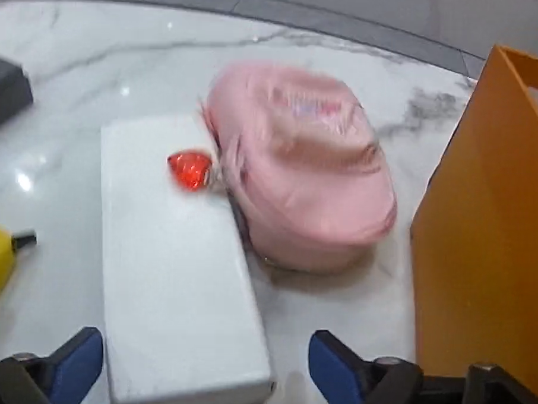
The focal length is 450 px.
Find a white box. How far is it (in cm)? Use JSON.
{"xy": [179, 270], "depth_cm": 16.9}
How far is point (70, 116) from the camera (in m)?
0.277
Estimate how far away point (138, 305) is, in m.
0.159
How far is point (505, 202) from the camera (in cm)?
12.3
